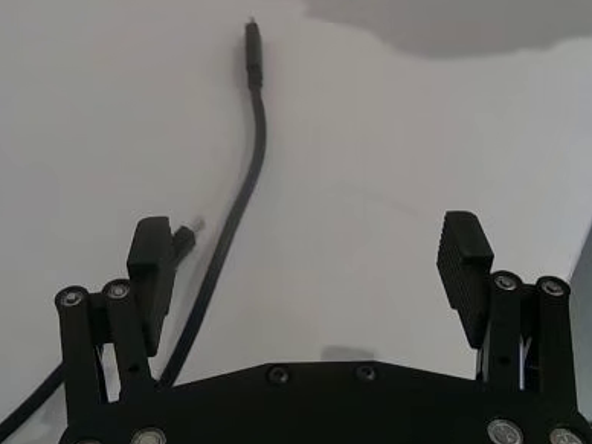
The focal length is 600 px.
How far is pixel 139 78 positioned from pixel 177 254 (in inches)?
4.03

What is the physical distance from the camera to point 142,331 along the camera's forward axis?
0.457 feet

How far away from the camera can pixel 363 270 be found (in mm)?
213

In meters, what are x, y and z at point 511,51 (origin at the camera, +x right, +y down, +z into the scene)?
(0.097, -0.077, 0.269)

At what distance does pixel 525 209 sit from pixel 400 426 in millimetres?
141

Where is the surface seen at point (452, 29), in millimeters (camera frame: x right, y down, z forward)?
(74, -90, 281)

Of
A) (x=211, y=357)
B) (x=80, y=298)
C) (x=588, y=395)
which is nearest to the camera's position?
(x=80, y=298)

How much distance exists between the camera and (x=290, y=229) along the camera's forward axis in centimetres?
22.5

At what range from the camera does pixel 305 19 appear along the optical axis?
0.294 metres

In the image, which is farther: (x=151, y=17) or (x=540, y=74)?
(x=151, y=17)

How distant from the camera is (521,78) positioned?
260 mm

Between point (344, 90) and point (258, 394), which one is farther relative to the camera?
point (344, 90)

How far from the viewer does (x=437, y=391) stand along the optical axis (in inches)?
4.33

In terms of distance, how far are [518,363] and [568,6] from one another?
219 millimetres

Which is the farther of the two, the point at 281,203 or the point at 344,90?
the point at 344,90

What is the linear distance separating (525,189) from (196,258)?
0.125 metres

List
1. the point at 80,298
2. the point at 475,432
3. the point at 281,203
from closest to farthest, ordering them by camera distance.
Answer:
the point at 475,432 → the point at 80,298 → the point at 281,203

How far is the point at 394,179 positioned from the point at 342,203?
0.075ft

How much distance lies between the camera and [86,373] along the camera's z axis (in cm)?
12.8

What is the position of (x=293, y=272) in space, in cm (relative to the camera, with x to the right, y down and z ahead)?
(-0.1, 1.8, 21.5)

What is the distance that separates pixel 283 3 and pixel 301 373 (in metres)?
0.234

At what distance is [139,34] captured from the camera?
0.977ft

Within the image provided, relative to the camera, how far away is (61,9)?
315 mm
